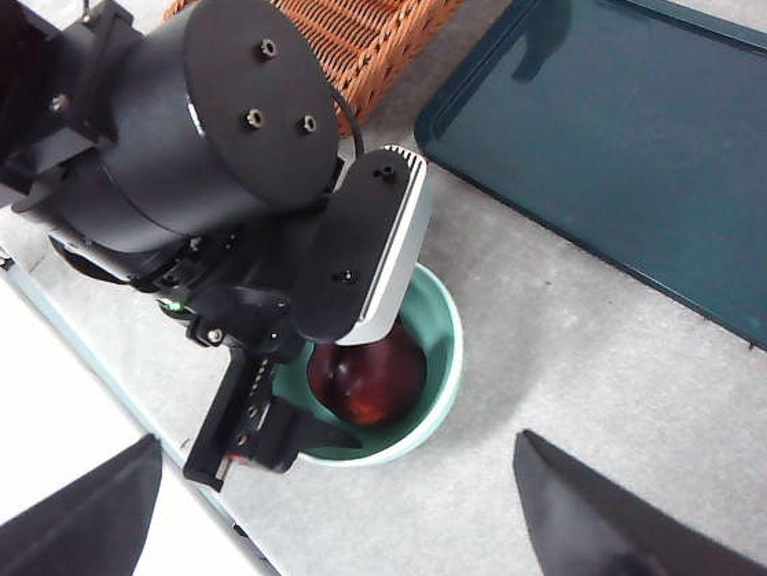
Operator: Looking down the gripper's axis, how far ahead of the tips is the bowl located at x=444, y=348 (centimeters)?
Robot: 18.2 cm
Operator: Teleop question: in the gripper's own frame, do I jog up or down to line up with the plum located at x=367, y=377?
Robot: down
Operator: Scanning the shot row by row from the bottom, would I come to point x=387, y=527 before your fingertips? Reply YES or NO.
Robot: YES
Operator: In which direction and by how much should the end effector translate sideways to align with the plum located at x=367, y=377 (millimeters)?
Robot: right: 14 mm
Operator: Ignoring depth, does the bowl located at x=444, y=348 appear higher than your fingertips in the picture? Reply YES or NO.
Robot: YES
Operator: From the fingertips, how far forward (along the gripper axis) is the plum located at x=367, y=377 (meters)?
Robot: 0.168 m
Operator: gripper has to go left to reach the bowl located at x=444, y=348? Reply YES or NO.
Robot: NO
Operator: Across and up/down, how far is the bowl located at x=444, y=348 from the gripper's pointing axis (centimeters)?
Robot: right: 5.4 cm, down: 6.3 cm
